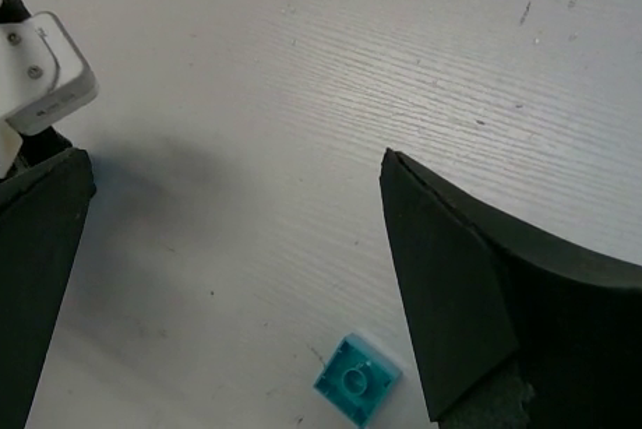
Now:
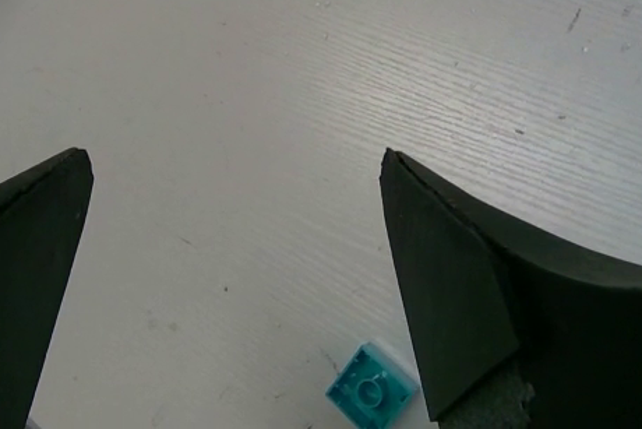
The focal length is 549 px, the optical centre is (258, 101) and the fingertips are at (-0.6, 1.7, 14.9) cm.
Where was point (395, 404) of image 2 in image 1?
[380, 390]
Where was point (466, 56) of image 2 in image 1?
[427, 53]
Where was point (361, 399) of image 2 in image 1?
[347, 388]
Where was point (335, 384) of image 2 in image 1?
[322, 376]
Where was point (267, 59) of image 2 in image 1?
[238, 67]
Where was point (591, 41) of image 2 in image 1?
[541, 32]
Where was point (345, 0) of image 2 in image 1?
[310, 6]
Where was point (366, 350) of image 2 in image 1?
[349, 340]
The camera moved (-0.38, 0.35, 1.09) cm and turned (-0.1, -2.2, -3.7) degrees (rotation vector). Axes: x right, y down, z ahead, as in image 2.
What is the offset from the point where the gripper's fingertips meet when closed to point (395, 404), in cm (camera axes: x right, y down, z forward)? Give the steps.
Match in image 1: (380, 390)
Lens distortion: small, but the shift is too small to rely on once the turn is undone
Estimated depth ≈ 26.3 cm
Right of the camera ≈ 6.6 cm
Down from the camera ≈ 14.7 cm
Offset = (right, down, depth) - fingertips = (6.6, 14.7, 26.3) - (-0.6, 1.7, 14.9) = (7.2, 13.0, 11.4) cm
Between the fingers? no
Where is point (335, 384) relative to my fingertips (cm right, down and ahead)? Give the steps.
Match in image 1: (322, 376)
Lens distortion: small
With the camera's turn undone = (322, 376) rotated by (0.1, 2.2, 3.7) degrees = (325, 380)
Shift in x = 325 - 335 = -10 px
Pixels from centre = 325 - 258 = 67 px
Depth = (focal length * move right - pixels from centre * move ahead) / shift = (549 * (-0.38) - 67 * 1.09) / (-10) = (-208.62 - 73.03) / (-10) = -281.65 / (-10) = 28.2 cm
Right of the camera ≈ 4.0 cm
Down from the camera ≈ 14.7 cm
Offset = (right, down, depth) - fingertips = (4.0, 14.7, 28.2) - (-0.6, 1.7, 14.9) = (4.6, 13.0, 13.3) cm
Between the fingers? no
